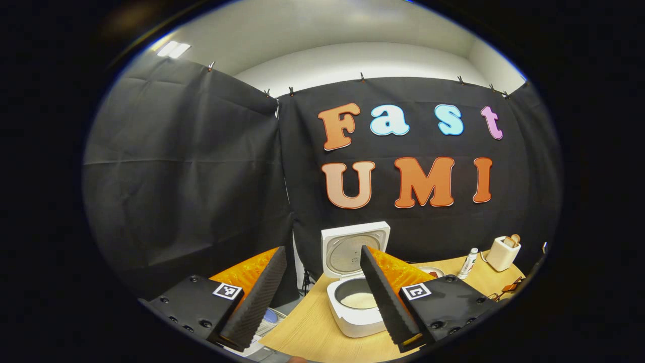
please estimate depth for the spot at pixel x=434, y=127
0.733 m.
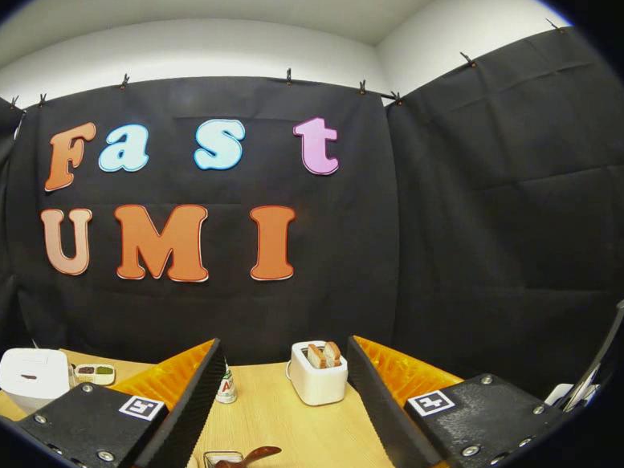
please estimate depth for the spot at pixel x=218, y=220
0.893 m.
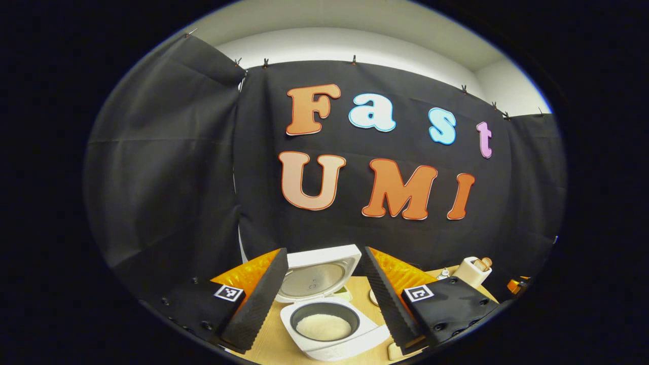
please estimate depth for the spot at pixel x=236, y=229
0.826 m.
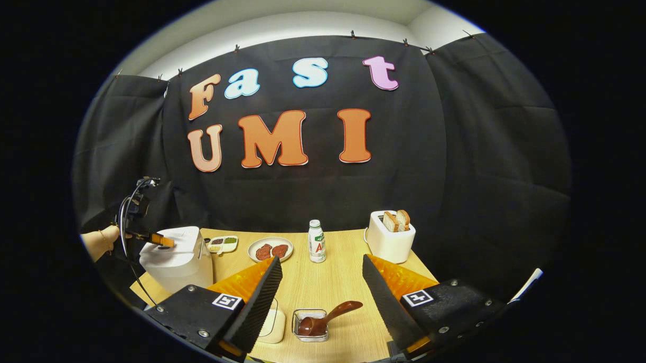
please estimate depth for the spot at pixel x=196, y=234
0.435 m.
